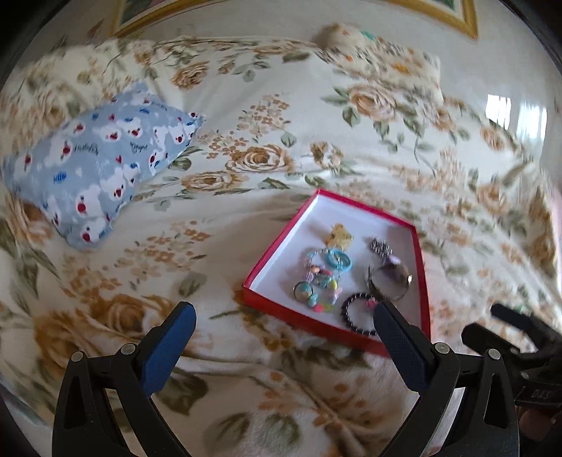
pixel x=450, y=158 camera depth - 54.5 centimetres
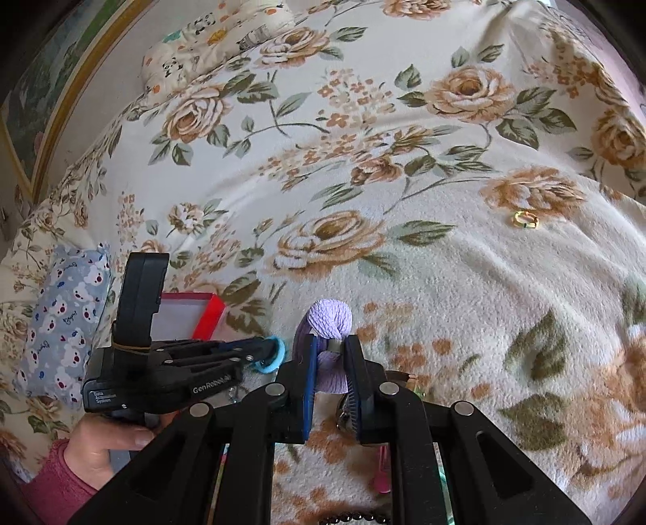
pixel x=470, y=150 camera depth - 30.8 centimetres
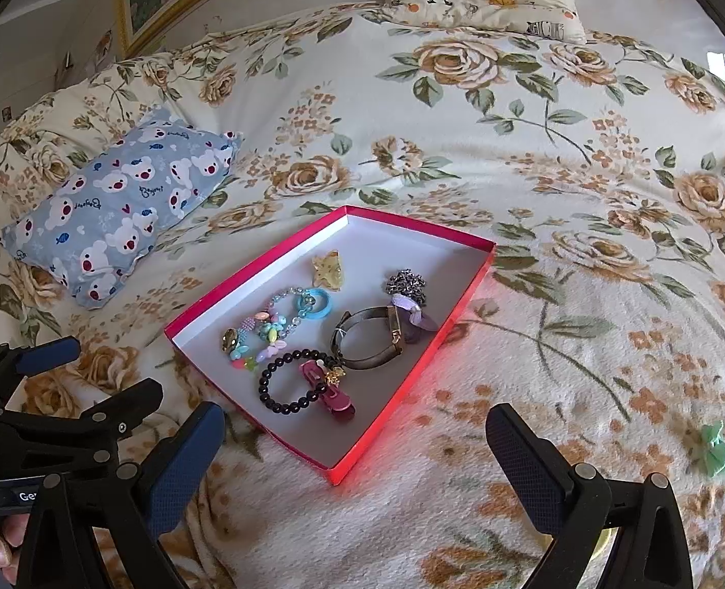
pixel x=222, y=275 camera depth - 40.2 centimetres
